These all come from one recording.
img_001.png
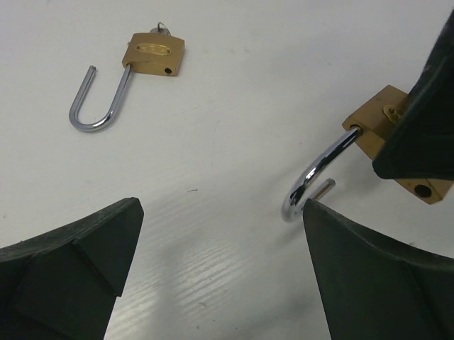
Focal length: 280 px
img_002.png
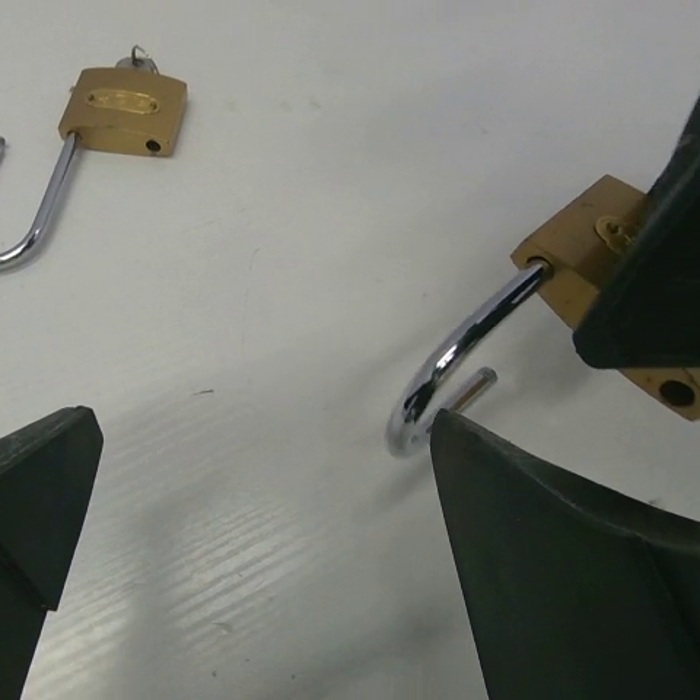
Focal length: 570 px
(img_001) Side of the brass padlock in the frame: left.
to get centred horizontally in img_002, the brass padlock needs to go right.
